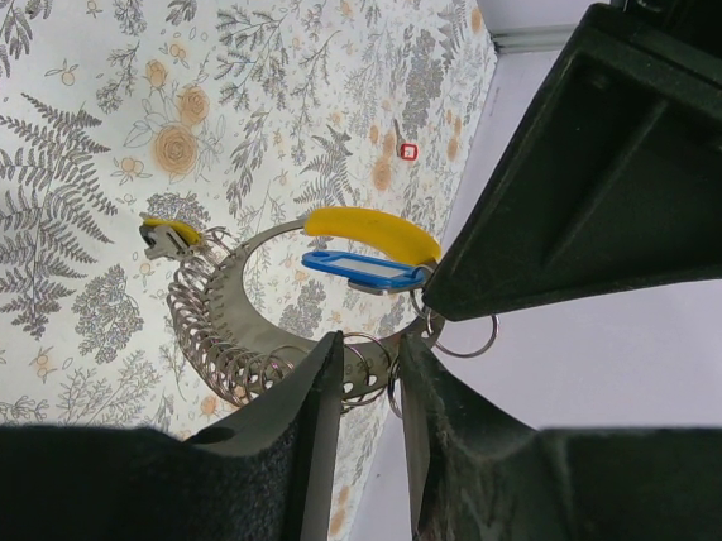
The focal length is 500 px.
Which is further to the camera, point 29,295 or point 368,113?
point 368,113

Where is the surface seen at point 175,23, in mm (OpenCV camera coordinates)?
(-143, -190, 383)

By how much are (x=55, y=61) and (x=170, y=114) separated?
0.086 meters

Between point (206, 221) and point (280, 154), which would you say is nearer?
point (206, 221)

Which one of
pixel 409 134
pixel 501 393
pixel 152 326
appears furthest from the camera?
pixel 501 393

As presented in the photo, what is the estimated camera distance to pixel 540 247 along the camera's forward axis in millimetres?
130

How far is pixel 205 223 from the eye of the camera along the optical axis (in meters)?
0.439

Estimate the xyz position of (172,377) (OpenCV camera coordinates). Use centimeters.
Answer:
(-16.5, 9.4, 43.7)

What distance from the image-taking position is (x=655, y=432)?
3.3cm

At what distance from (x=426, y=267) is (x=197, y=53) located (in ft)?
1.084

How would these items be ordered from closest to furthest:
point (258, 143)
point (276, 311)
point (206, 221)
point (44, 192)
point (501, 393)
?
point (44, 192) < point (206, 221) < point (258, 143) < point (276, 311) < point (501, 393)

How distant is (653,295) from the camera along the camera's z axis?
69.6 centimetres

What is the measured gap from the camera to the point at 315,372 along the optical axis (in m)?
0.106

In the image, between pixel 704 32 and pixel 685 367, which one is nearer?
pixel 704 32

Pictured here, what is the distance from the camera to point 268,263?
0.513 meters

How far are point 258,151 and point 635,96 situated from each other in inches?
16.11

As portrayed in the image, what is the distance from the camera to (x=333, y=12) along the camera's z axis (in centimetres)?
52.7

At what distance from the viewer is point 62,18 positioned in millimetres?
320

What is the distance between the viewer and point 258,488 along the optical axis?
0.050m

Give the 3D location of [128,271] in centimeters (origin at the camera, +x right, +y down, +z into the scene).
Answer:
(-18.0, 0.1, 38.6)

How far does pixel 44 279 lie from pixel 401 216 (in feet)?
1.566

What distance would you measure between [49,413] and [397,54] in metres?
0.549

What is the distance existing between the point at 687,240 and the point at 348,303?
54.3 centimetres
